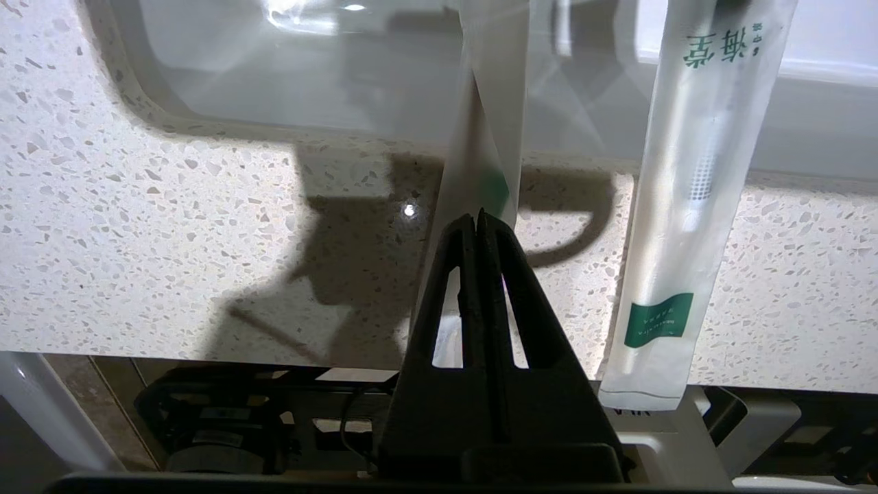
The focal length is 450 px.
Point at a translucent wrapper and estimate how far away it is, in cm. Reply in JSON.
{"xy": [724, 40], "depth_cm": 12.2}
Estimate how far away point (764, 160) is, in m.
0.185
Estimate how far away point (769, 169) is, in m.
0.178
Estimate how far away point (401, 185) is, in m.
0.162
